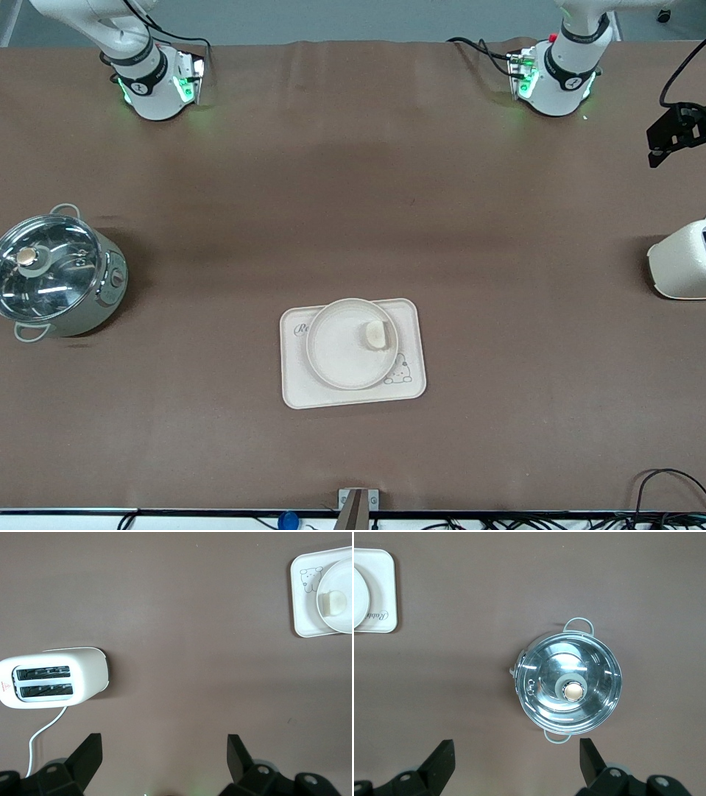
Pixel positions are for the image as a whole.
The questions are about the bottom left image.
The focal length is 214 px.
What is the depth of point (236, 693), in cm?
63.9
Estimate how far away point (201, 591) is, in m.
0.600
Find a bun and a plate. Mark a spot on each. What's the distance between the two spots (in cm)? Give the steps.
Bun: pixel (333, 603), depth ~ 58.4 cm
Plate: pixel (339, 614), depth ~ 58.9 cm
Gap across the image ~ 3.6 cm
Depth gap = 58.9 - 58.4 = 0.5 cm
Straight-line distance = sqrt(gap across the image**2 + depth gap**2) = sqrt(3.6**2 + 0.5**2) = 3.6 cm
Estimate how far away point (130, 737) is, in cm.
67.7
